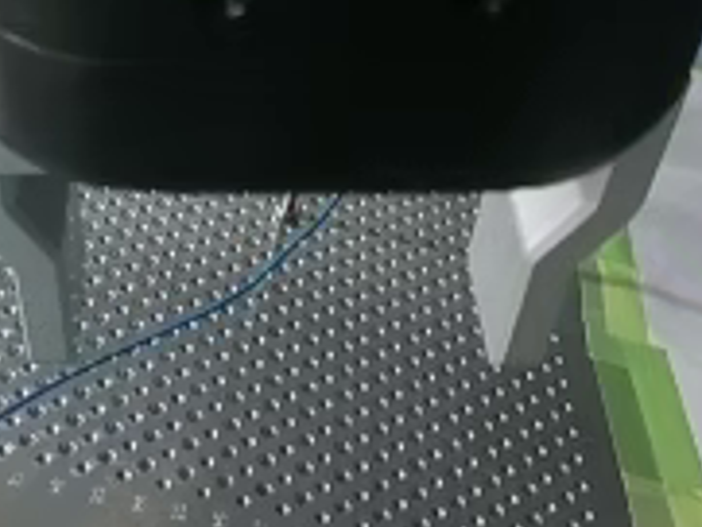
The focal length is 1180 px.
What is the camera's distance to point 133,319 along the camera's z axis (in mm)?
650

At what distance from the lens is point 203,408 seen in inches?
24.09

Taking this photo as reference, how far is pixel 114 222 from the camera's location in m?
0.71

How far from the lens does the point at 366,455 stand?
61.9 cm

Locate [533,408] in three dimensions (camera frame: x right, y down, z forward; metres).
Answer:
(0.102, 0.083, 0.686)

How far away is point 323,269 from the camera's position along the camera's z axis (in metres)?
0.73

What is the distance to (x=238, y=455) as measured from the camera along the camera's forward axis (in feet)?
1.95

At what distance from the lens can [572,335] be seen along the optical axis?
0.75 m

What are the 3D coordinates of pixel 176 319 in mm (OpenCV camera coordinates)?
(-98, 32, 660)

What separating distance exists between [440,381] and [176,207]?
0.656ft

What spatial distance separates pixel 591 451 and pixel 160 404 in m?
0.24

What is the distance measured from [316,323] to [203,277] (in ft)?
0.24

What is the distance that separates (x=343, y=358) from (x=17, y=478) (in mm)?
208

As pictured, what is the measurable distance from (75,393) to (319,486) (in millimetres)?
134

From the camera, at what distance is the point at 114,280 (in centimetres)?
67.1

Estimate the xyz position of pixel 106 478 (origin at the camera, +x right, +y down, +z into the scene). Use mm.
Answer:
(-117, 104, 556)

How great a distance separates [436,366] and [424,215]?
15.2 cm

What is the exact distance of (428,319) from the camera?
72.4cm
